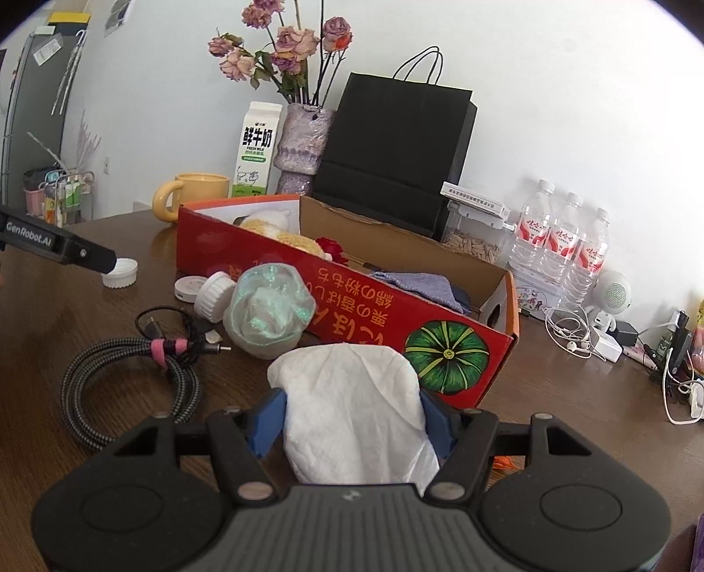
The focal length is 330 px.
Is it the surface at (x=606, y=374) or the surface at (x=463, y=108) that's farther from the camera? The surface at (x=463, y=108)
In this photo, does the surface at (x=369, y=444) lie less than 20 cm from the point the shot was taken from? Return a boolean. True
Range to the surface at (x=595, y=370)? 36.5 cm
